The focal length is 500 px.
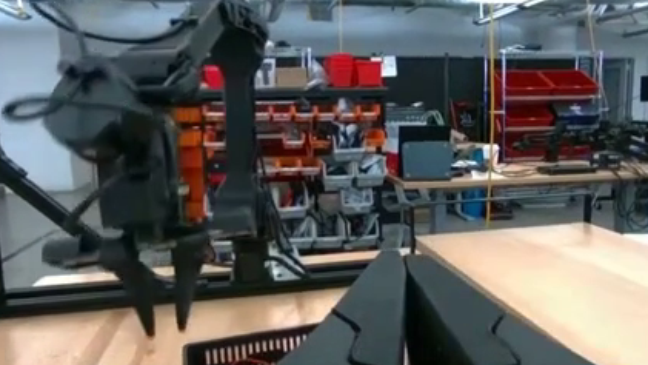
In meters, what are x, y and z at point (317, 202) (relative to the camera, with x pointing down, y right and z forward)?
(0.094, -0.026, 2.363)

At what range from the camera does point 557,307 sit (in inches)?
11.95

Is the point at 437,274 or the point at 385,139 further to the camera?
the point at 385,139

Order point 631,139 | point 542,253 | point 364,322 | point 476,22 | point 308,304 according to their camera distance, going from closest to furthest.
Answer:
point 364,322
point 542,253
point 308,304
point 631,139
point 476,22

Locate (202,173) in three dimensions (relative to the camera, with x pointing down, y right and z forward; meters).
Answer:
(-0.046, -0.593, 2.480)

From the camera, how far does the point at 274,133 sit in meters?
2.288

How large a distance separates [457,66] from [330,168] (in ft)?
8.415

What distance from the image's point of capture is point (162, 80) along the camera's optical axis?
1.555ft

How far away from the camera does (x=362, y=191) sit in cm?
234.3

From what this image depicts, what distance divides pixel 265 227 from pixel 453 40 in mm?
4146

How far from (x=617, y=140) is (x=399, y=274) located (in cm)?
307.6

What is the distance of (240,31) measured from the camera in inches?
27.99

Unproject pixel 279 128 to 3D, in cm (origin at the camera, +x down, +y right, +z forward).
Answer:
(-24.6, -20.0, 228.7)

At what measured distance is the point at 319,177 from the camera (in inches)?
92.15

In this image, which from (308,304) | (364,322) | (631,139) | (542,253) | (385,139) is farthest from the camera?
(631,139)

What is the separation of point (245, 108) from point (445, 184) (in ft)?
5.490

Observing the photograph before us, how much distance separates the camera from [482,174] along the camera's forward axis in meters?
2.388

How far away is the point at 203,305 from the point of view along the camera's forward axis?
2.332 feet

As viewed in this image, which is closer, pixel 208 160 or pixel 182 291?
pixel 182 291

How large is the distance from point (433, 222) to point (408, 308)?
8.658 feet

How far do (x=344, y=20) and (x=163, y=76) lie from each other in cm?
411.3

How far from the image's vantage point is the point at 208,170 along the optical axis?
2483 millimetres

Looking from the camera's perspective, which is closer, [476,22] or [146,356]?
[146,356]
